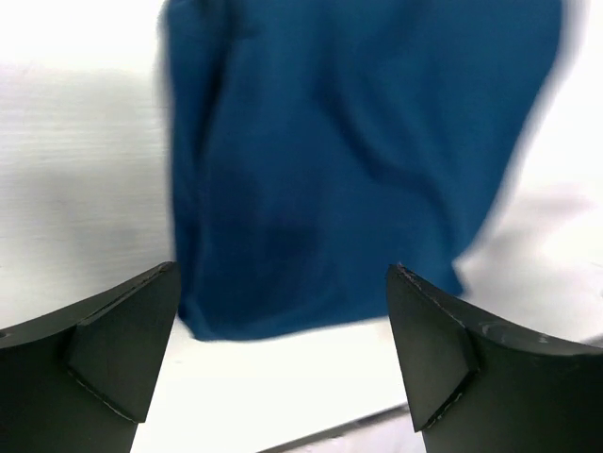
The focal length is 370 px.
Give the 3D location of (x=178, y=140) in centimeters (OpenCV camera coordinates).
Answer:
(-5.7, -4.5, 18.3)

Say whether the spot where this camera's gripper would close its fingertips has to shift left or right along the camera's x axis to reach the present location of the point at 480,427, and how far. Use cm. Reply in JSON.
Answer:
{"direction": "right", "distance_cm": 4.3}

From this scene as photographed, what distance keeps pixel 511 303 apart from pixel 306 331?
0.825 ft

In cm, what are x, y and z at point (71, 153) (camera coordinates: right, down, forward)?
(-10.3, -3.5, 16.9)

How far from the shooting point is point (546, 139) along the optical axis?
30.0 centimetres

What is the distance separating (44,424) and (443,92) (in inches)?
9.54

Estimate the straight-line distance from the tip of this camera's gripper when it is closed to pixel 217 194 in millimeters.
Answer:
71

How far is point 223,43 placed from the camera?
16.9cm

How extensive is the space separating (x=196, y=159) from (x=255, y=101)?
4.2cm

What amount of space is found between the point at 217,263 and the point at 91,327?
0.133m

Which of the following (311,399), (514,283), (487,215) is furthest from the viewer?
(514,283)

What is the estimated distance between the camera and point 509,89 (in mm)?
247

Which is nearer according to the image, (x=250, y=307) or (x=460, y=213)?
(x=250, y=307)

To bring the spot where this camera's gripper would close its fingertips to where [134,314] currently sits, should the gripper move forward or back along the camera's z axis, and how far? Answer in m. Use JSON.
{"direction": "back", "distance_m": 0.041}

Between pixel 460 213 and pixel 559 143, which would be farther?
pixel 559 143

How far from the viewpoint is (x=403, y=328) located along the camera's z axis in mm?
124

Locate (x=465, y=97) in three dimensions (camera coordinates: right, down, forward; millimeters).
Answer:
(110, -85, 235)

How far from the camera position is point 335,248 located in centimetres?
24.5

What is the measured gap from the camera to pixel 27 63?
0.149 m

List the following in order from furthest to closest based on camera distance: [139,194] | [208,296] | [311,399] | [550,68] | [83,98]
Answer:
[311,399] > [550,68] > [208,296] > [139,194] > [83,98]

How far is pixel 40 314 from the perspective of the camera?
197mm

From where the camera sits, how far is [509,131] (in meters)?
0.265

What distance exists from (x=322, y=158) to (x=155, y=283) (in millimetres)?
125

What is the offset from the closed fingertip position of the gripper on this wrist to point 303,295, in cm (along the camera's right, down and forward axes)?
(1.2, 2.7, 9.8)

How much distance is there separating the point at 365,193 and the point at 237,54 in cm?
11.3

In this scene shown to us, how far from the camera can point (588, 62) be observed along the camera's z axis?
27.9 centimetres

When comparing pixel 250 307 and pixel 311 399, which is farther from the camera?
pixel 311 399
